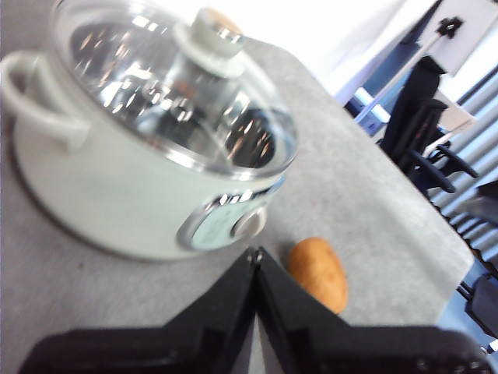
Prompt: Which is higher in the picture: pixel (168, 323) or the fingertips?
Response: the fingertips

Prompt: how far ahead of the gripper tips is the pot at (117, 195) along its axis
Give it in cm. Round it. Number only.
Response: 14

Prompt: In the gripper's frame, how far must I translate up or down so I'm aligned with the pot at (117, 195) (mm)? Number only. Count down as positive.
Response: 29

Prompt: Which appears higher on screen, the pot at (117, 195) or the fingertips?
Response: the pot at (117, 195)

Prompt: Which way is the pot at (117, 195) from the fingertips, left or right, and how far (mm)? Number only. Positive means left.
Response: 105

